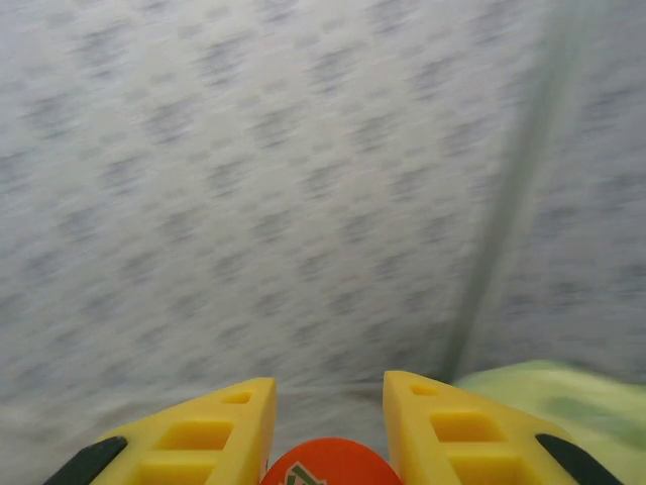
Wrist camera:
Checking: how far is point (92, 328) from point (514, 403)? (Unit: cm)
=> ~54.0 cm
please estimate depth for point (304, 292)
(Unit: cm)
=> ~58.0 cm
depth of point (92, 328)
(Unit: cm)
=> ~55.5 cm
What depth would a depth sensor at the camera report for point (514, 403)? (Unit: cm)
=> ~34.8 cm
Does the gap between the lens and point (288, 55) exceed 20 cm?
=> yes
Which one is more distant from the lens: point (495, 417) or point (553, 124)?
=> point (553, 124)
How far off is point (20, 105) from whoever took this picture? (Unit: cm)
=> ~39.8 cm
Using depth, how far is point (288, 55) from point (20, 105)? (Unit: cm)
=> ~27.8 cm
